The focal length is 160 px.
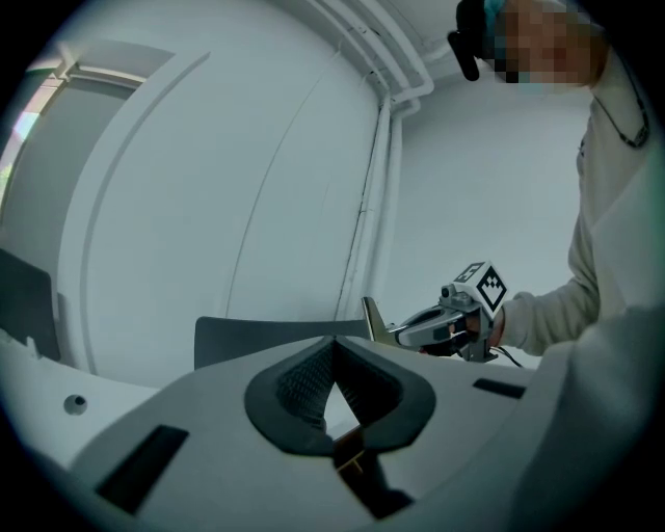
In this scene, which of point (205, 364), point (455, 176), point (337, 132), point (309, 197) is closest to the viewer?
point (205, 364)

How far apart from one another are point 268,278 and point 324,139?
69.1 cm

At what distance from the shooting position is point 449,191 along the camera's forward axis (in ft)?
2.996

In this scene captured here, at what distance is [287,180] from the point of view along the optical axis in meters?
0.549

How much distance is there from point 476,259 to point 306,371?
1109 mm

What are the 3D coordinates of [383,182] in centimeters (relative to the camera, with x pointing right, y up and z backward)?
(36.7, 58.2, -102.6)

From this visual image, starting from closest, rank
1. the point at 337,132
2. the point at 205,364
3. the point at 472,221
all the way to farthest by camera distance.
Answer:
1. the point at 205,364
2. the point at 337,132
3. the point at 472,221

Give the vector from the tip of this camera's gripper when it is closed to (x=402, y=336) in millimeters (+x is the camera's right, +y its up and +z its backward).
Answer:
(97, -56, -102)

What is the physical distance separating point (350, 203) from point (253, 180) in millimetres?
500

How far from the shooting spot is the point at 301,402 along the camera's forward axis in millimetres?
61

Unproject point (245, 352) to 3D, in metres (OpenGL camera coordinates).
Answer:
(-0.250, -0.259, -0.382)

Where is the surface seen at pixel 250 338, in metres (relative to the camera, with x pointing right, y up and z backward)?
(-0.232, -0.214, -0.392)

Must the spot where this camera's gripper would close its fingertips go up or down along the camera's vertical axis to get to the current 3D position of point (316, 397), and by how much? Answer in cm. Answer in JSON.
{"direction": "down", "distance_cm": 2.3}

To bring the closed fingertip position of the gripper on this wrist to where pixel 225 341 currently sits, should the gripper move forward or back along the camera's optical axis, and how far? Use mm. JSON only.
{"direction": "forward", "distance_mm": 234}

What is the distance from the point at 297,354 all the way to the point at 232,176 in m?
0.561

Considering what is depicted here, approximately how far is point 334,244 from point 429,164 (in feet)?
3.603

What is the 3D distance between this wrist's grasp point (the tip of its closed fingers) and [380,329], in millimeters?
140

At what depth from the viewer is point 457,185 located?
34.79 inches

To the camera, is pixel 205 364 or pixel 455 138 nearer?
pixel 205 364

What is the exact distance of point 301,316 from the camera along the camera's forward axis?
0.647 m

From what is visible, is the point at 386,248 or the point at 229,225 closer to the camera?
the point at 229,225

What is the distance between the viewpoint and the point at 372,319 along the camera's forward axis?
8.84 inches

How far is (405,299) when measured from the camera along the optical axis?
934 mm

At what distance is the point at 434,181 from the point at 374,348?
53.35 inches

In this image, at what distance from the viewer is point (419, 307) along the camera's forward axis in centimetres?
87.9

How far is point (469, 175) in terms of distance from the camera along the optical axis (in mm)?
840

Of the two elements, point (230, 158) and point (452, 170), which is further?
point (452, 170)
